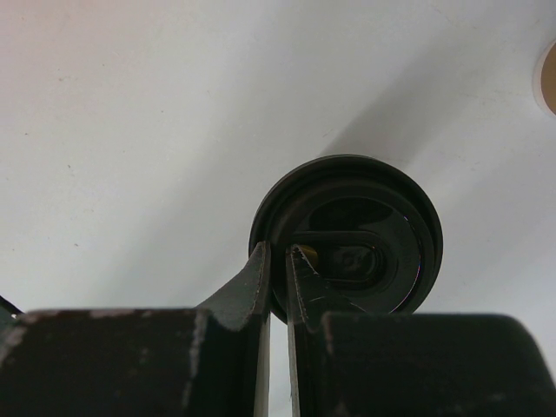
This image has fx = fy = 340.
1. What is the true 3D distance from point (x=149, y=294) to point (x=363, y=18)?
10.5 inches.
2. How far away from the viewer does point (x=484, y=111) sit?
9.5 inches.
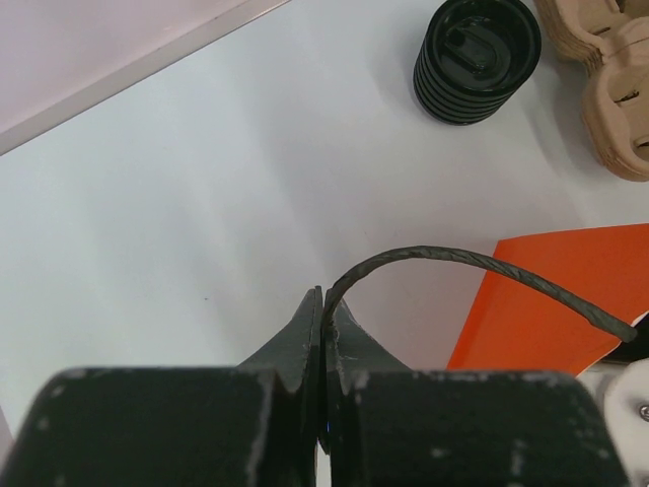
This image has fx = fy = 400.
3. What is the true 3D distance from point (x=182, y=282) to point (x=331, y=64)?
10.5 inches.
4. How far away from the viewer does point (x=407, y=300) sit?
15.0 inches.
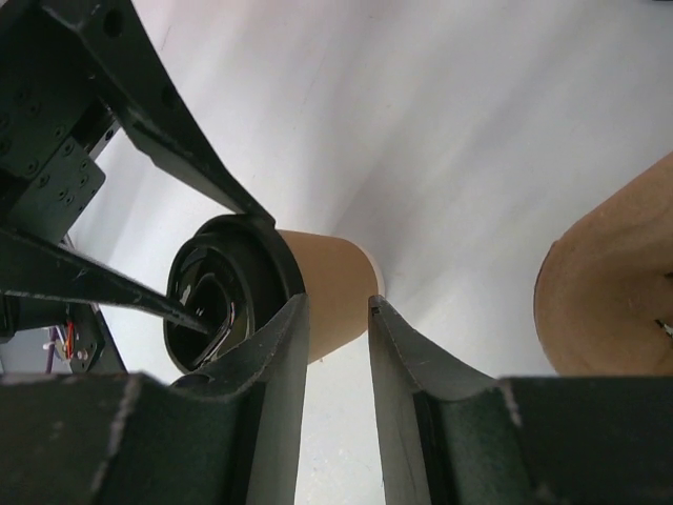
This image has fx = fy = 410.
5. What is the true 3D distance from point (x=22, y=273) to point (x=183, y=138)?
2.9 inches.
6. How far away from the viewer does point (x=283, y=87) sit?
11.7 inches.
